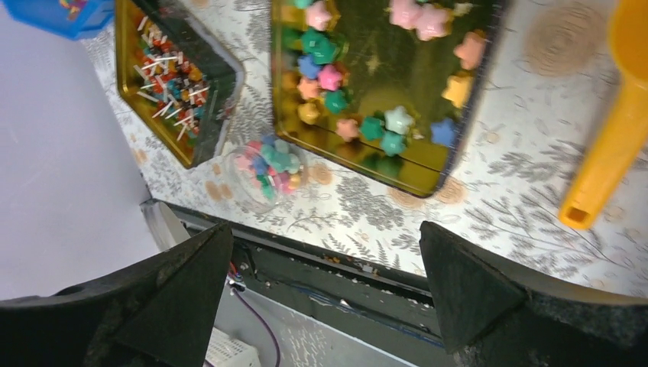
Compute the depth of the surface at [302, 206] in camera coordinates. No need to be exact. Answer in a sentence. Relative to the camera, the surface at [302, 206] sits at a depth of 44 centimeters.
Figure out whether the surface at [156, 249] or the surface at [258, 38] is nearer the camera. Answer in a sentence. In this photo, of the surface at [258, 38] and the surface at [156, 249], the one closer to the camera is the surface at [258, 38].
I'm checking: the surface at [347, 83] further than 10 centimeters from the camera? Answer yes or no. Yes
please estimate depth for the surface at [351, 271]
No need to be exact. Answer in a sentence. The surface at [351, 271] sits 47 centimeters from the camera.
